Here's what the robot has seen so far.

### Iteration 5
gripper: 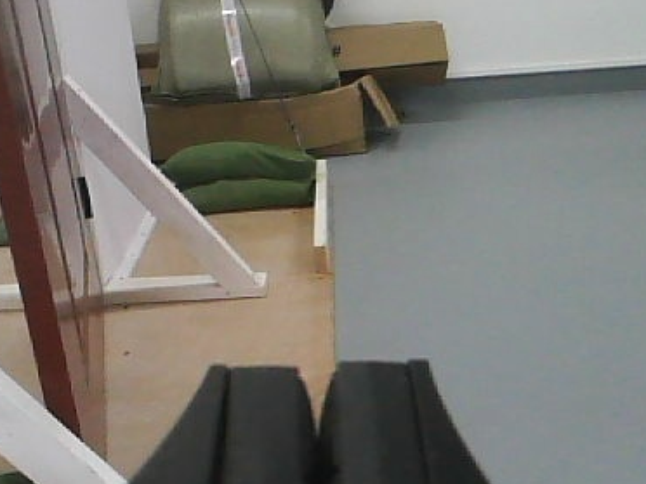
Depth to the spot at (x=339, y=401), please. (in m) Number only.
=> 0.11
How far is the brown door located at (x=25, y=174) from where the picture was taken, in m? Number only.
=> 0.88
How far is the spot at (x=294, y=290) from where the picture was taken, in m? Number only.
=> 2.07
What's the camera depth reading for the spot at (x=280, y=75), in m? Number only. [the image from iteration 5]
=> 2.82

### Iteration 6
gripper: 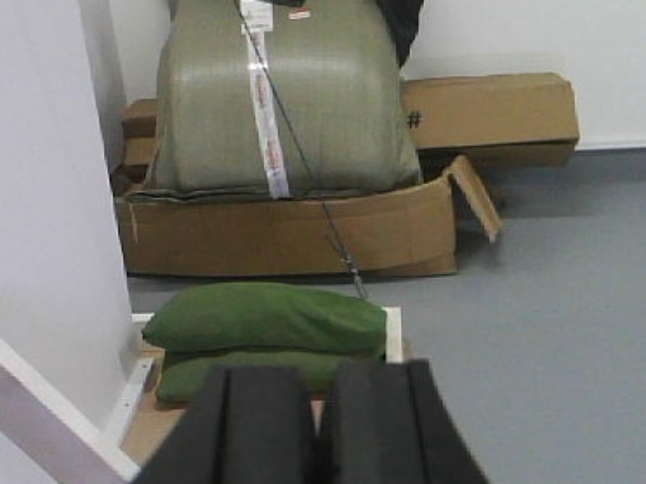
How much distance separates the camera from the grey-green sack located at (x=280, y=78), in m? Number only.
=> 1.88
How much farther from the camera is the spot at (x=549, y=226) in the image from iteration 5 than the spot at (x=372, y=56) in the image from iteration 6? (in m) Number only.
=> 0.39
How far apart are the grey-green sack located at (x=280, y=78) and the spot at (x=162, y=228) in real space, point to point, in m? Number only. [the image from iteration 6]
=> 0.45
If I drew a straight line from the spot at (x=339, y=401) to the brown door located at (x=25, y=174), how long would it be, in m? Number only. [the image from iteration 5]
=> 0.84
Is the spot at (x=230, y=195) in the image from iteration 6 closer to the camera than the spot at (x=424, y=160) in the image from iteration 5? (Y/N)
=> Y.
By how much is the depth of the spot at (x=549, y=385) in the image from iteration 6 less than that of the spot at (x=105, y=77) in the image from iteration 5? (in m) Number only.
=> 0.51
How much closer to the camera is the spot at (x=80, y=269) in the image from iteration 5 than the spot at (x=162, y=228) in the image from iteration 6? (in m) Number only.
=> 0.53
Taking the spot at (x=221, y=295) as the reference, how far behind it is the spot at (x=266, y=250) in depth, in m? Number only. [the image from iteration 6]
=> 0.39
